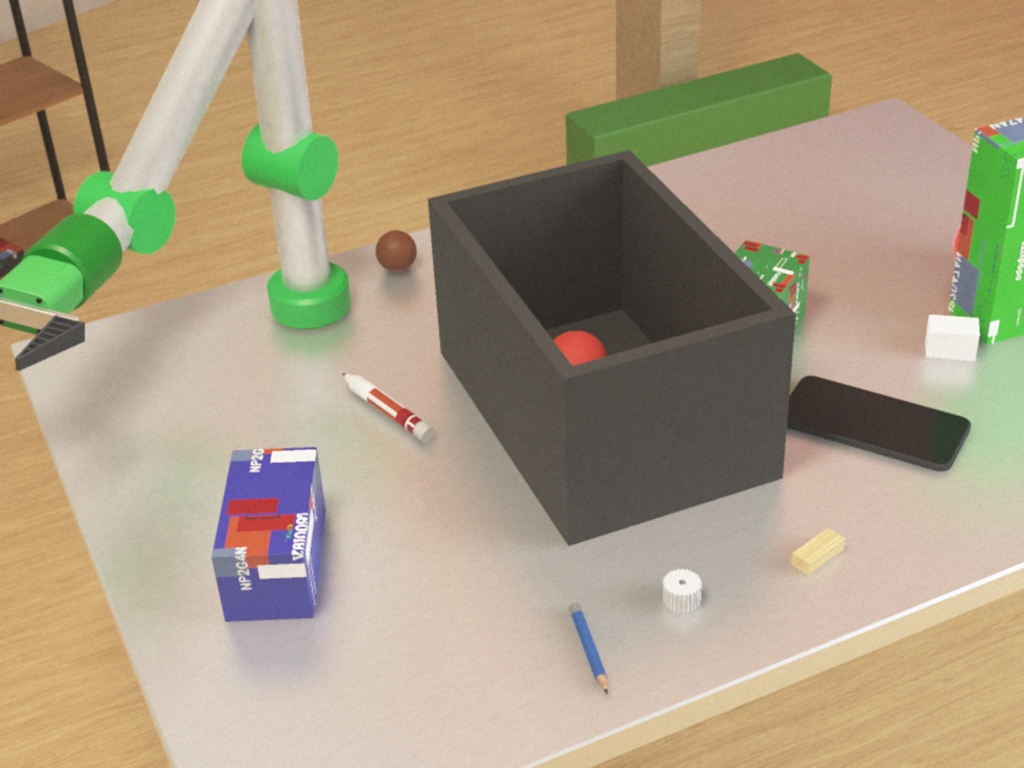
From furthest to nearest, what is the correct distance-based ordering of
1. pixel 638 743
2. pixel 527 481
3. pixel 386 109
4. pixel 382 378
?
pixel 386 109
pixel 382 378
pixel 527 481
pixel 638 743

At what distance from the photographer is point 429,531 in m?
1.313

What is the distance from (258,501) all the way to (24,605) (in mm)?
1156

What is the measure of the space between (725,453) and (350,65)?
99.57 inches

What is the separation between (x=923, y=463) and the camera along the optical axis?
1.348m

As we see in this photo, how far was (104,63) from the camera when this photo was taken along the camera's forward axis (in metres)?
3.707

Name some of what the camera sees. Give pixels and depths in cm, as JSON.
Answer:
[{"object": "block", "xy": [952, 337], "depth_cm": 145.9}, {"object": "gear", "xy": [681, 590], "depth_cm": 122.0}]

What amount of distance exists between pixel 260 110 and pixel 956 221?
2.421 ft

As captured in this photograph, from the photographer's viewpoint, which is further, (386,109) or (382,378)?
(386,109)

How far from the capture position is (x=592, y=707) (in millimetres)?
1153

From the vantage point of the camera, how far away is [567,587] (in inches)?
49.36

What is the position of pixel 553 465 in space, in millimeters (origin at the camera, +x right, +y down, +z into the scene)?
(33, 66, 1272)

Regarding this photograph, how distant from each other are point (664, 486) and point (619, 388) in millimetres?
121

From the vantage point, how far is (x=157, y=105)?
1.391 metres

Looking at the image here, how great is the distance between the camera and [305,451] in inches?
50.89

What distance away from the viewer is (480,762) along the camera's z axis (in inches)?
43.97

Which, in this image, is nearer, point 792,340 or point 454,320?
point 792,340

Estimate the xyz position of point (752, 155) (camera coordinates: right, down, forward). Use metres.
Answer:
(0.274, -0.260, 1.800)
